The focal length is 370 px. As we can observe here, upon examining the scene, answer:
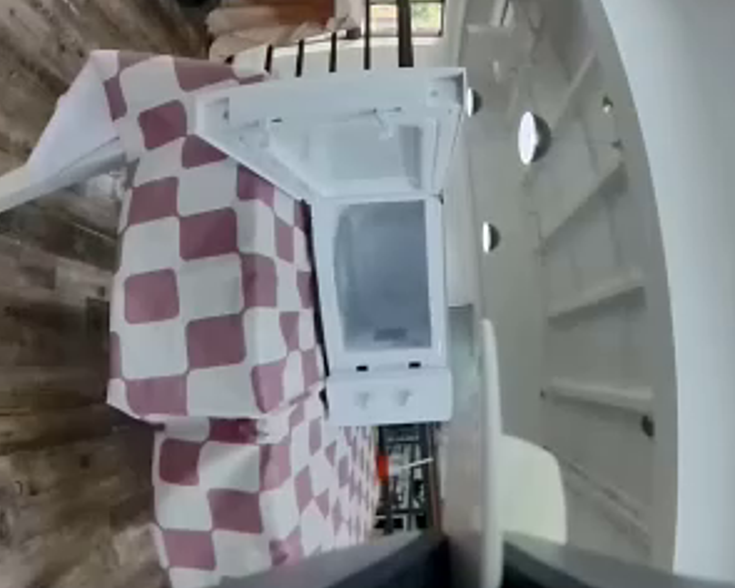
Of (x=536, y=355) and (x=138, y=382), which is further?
(x=536, y=355)

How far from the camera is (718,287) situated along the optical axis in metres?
1.398

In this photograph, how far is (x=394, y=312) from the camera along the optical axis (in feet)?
2.443

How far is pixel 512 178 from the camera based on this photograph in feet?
17.572

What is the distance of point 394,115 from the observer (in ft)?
1.124

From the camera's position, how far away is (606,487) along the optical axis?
3384 mm

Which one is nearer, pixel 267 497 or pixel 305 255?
pixel 267 497

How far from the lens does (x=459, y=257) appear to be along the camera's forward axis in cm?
546.7

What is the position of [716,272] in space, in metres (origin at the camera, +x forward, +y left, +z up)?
(1.411, -1.731, 0.168)

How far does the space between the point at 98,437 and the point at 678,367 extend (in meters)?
2.345

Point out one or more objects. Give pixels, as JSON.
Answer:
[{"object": "plate", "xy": [487, 434]}]

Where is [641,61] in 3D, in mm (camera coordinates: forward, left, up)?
(1640, -1461, 1394)

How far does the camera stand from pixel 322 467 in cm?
68.4

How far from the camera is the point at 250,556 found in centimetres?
47.6

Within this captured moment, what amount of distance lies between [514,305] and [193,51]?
4.978 metres

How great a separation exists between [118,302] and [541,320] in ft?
18.704

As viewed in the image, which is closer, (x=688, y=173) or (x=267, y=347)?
(x=267, y=347)

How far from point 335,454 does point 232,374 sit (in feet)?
1.275
